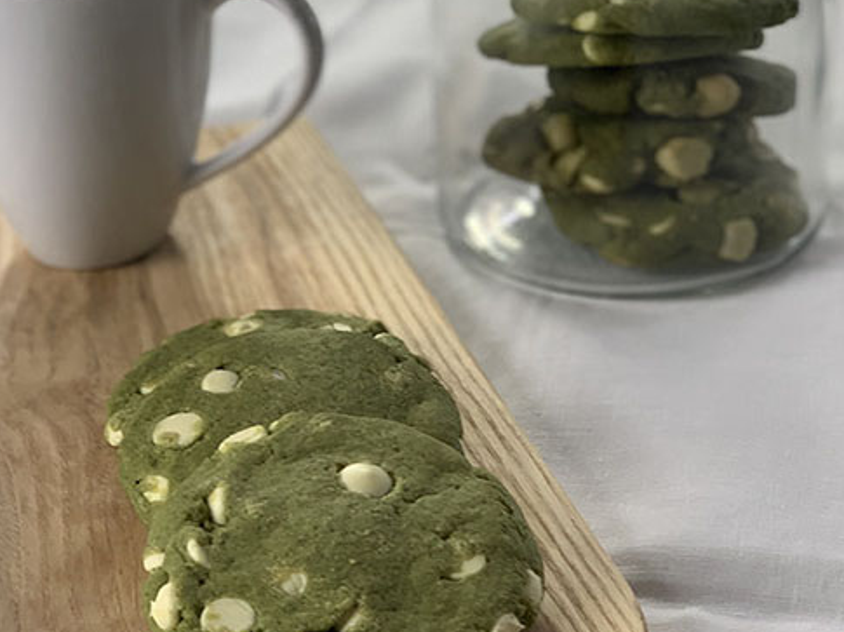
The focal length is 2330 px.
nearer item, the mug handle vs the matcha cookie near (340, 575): the matcha cookie
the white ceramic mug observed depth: 67 centimeters
